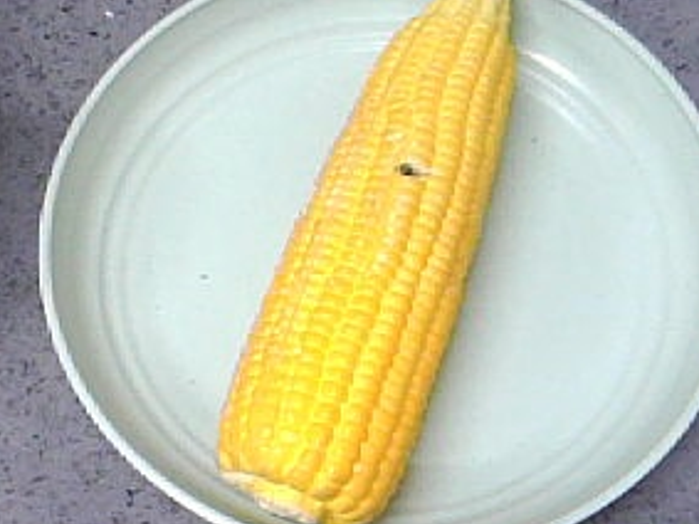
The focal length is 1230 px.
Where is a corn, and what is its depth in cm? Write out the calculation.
Location: (322, 416)
Endpoints: (306, 206), (469, 263)
Apparent size = √((469 - 306)² + (263 - 206)²) = 173 px
Physical size ≈ 4.6 cm
Distance from the camera = focal length · physical size / apparent size = 1230 · 4.6 / 173 = 32.7 cm
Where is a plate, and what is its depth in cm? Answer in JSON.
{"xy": [586, 354], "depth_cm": 35.1}
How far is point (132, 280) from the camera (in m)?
0.366
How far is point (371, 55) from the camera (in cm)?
39.1
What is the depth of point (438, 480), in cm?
33.9
